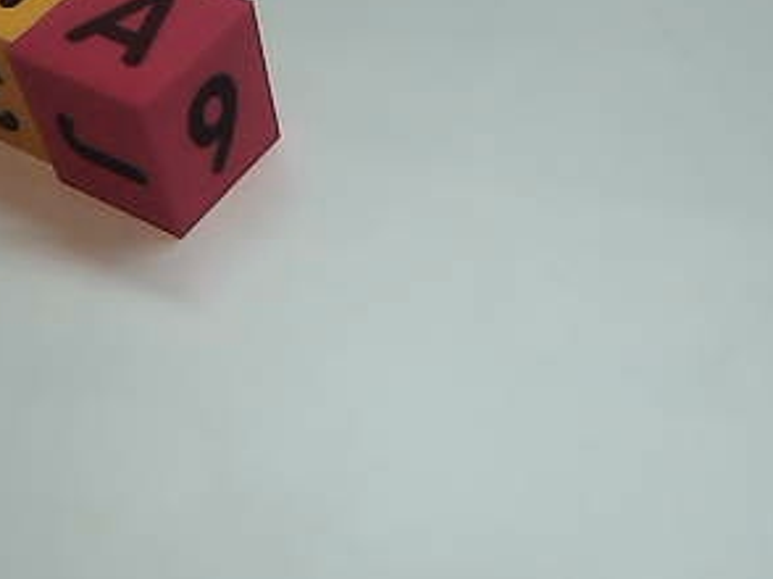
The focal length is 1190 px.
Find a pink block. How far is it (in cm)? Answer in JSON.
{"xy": [143, 77], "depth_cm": 32.2}
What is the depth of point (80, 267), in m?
0.352
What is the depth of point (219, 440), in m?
0.313
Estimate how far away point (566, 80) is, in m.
0.385
